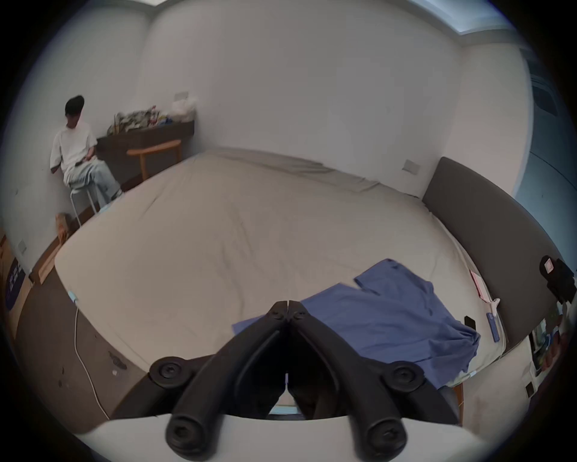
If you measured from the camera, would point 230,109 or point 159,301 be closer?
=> point 159,301
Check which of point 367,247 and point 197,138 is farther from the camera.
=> Point 197,138 sits farther back.
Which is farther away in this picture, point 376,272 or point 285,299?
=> Point 376,272 is the farther one.
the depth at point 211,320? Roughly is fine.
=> Depth: 28 cm.
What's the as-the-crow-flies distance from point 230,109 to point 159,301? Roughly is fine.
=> That's roughly 149 cm.
